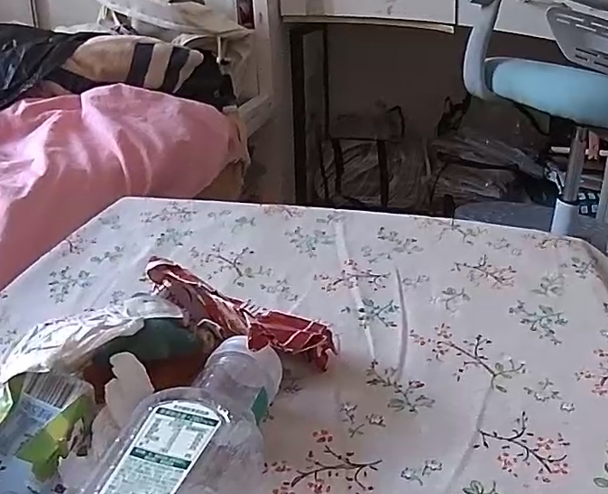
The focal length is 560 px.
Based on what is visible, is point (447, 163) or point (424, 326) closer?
point (424, 326)

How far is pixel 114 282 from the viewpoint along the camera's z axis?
43.8 cm

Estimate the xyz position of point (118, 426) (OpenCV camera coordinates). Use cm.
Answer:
(-9.6, 9.1, 26.4)

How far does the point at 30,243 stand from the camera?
48.4 centimetres

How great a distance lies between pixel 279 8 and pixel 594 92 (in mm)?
780

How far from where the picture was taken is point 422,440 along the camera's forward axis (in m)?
0.283

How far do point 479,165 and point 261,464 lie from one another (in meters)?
1.473

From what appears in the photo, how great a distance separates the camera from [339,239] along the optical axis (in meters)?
0.505

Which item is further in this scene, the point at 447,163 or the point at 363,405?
the point at 447,163

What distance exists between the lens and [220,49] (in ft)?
3.753

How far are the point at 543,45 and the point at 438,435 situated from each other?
1187 mm

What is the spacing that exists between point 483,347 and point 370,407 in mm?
102

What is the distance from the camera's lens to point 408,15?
121.0cm

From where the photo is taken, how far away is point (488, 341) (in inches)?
14.42

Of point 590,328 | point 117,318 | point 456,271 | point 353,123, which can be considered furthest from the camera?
point 353,123

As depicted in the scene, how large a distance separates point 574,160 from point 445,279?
70.3 centimetres

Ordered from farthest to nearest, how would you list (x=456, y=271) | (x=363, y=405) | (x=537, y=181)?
(x=537, y=181) > (x=456, y=271) > (x=363, y=405)

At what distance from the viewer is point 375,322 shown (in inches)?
15.18

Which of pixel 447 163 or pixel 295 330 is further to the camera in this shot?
pixel 447 163

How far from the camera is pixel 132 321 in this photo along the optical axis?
0.280 metres

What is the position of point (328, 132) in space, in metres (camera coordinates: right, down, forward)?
(0.077, -0.344, 1.643)

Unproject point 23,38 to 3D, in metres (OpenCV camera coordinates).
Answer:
(-0.522, -0.436, 0.935)

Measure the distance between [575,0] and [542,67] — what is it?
13.4 centimetres
